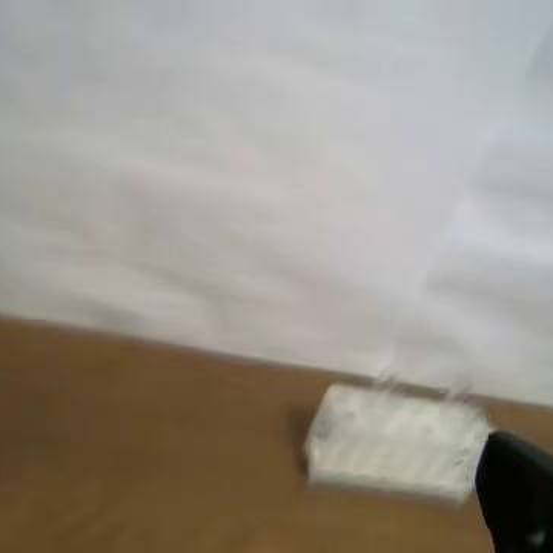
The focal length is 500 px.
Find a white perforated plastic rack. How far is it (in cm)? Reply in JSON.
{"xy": [394, 443], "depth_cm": 49.0}
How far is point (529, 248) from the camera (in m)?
0.588
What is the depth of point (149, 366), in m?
0.611
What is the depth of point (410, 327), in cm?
64.8
